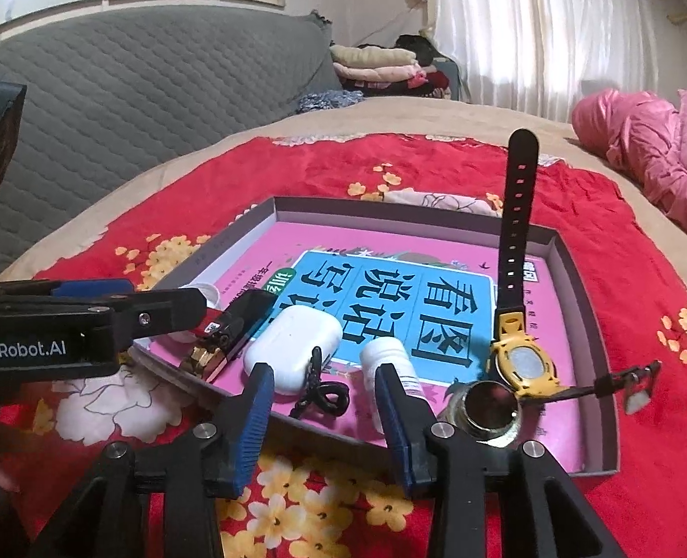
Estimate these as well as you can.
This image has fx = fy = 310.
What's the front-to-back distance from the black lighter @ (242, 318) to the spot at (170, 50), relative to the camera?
roughly 43.9 cm
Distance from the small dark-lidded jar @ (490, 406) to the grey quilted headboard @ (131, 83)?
roughly 95.3 cm
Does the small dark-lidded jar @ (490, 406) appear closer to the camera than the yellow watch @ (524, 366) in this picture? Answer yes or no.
yes
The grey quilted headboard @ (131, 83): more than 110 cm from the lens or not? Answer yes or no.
no
